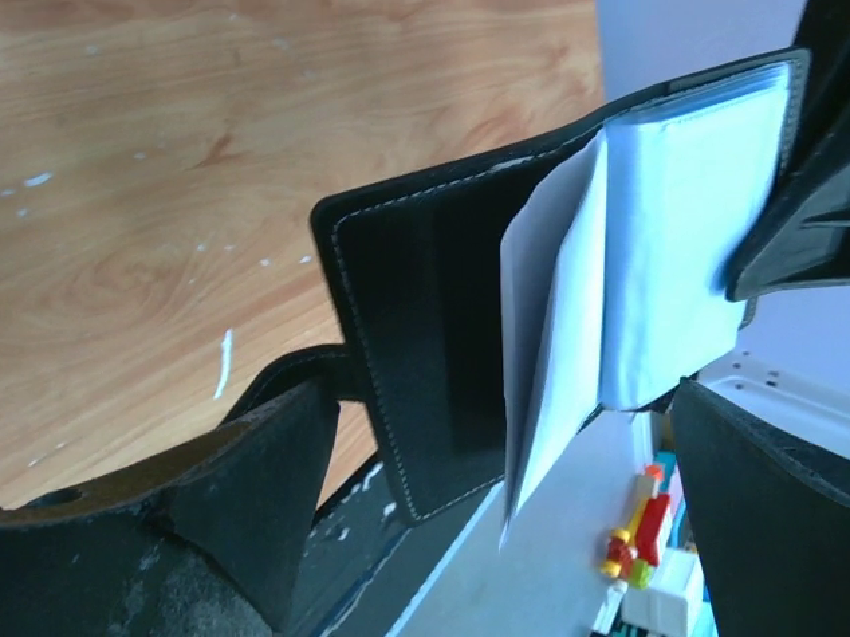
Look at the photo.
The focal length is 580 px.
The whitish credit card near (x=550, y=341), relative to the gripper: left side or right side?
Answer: right
